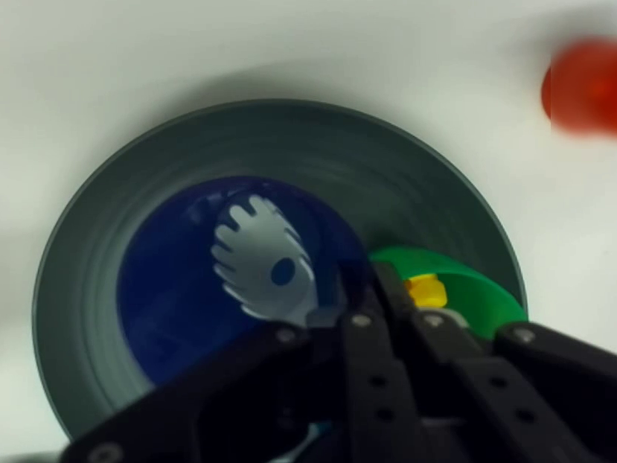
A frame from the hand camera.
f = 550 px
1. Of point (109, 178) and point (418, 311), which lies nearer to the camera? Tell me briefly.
point (418, 311)
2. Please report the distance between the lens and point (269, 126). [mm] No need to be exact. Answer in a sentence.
Its depth is about 262 mm.
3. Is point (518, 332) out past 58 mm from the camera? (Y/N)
Y
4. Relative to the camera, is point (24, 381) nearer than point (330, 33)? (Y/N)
N
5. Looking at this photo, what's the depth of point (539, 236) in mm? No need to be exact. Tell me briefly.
306 mm.
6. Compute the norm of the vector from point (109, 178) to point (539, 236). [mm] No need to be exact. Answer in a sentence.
It's about 227 mm.
